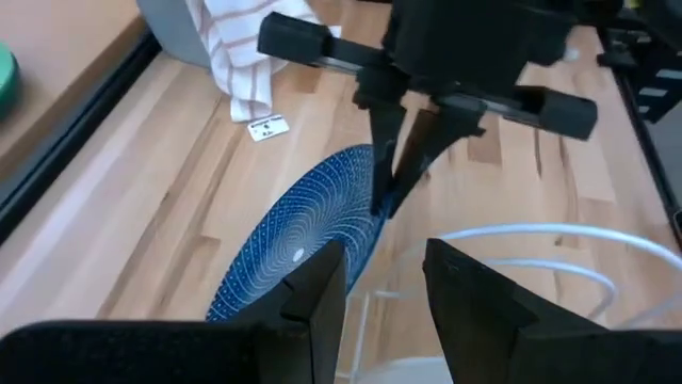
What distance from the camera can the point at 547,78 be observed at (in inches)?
20.79

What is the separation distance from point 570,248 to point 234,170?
394 millimetres

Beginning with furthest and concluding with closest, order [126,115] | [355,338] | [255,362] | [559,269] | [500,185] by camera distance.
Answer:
[126,115] > [500,185] > [559,269] > [355,338] > [255,362]

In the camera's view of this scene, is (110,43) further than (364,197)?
Yes

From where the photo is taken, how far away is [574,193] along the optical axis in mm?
410

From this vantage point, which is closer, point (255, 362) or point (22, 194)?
point (255, 362)

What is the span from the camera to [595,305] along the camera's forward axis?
1.107 ft

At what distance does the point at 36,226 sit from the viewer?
37.5 centimetres

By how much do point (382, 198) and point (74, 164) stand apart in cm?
41.5

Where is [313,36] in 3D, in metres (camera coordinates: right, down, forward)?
(-0.016, -0.081, 0.175)

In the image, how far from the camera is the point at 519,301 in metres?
0.065

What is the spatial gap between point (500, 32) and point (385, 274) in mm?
267

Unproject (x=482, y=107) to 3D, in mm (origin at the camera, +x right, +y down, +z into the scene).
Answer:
(77, -49, 191)

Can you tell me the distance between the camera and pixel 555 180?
42.0 centimetres

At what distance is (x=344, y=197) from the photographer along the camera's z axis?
264 mm

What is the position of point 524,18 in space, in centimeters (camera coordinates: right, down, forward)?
(6.5, -6.3, 12.3)

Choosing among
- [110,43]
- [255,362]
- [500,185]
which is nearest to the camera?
[255,362]

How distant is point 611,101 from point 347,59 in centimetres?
50.0

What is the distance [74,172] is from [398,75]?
0.428 meters

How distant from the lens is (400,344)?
315 millimetres

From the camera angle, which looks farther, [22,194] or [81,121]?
[81,121]

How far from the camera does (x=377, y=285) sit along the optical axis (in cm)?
34.6

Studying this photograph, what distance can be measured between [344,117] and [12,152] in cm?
43.6
